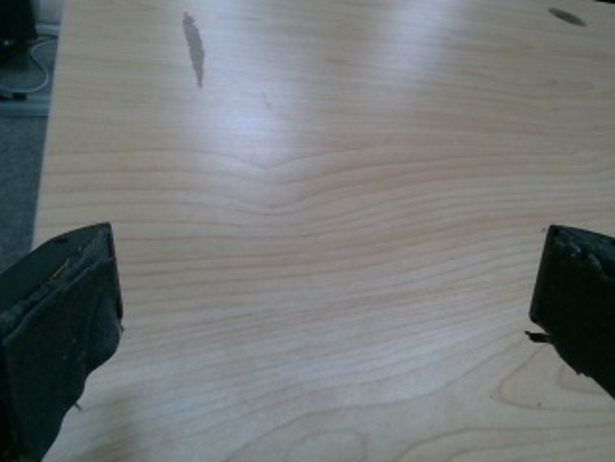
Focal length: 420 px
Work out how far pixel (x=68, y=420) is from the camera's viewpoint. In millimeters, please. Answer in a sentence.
Pixel (x=68, y=420) appears at a camera distance of 104 millimeters.
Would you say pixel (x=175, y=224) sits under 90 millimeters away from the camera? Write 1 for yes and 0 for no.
0
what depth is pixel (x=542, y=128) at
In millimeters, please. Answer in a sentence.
The distance between the lens and pixel (x=542, y=128) is 297 millimeters.
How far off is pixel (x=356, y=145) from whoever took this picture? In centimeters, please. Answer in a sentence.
In camera coordinates, pixel (x=356, y=145) has a depth of 22.2 centimeters.
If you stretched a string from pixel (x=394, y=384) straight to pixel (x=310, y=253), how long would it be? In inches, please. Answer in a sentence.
Pixel (x=310, y=253) lies at a distance from pixel (x=394, y=384) of about 2.2 inches.
